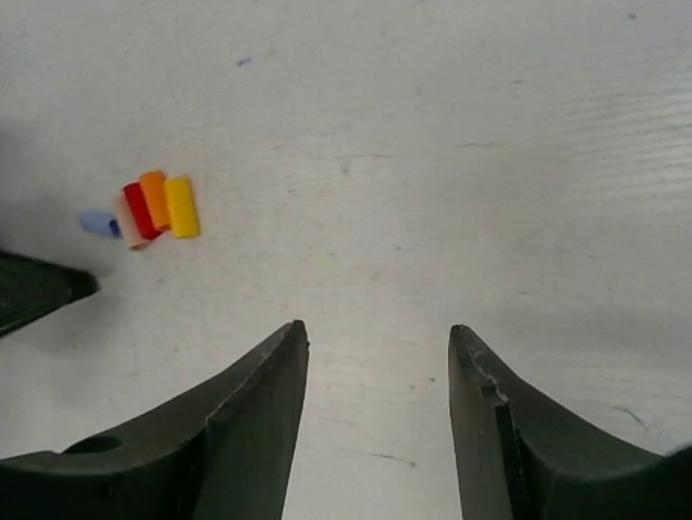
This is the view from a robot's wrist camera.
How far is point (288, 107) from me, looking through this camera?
approximately 28cm
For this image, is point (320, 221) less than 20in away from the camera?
yep
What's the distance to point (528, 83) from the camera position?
approximately 21cm
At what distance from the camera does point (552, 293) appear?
approximately 22cm
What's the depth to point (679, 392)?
approximately 19cm
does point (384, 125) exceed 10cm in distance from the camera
yep
